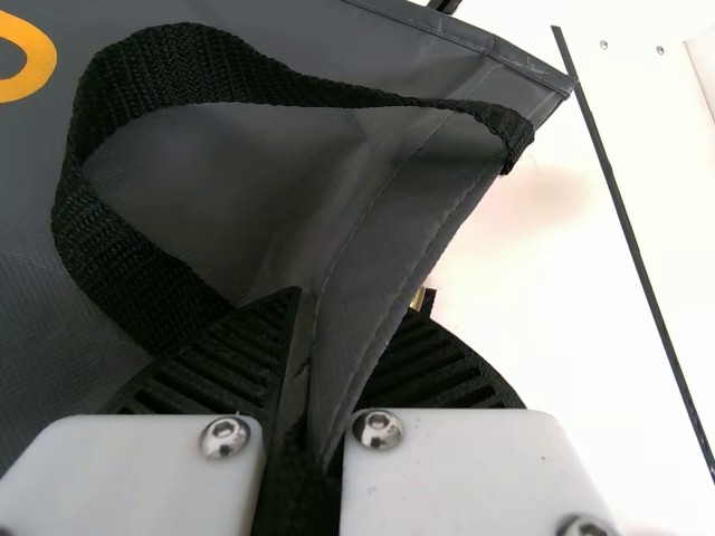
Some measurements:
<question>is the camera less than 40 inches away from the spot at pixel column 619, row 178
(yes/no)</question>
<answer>Yes</answer>
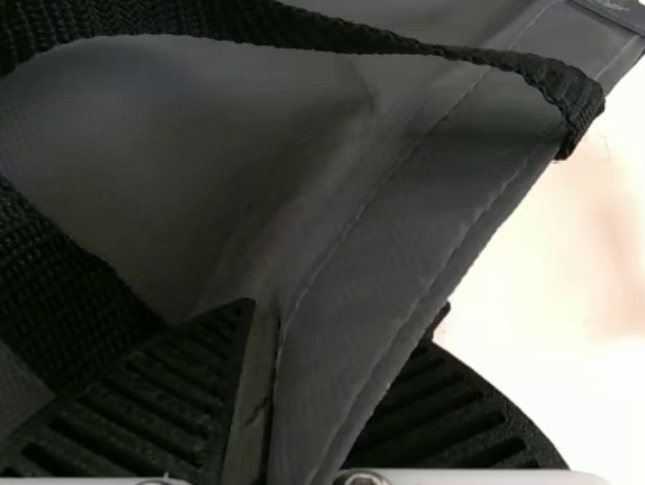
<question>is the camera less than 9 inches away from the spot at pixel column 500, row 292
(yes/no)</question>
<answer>No</answer>
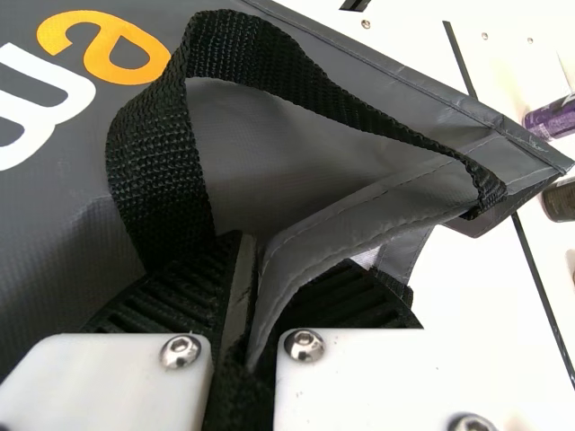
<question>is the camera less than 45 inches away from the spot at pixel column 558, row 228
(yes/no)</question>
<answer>Yes</answer>
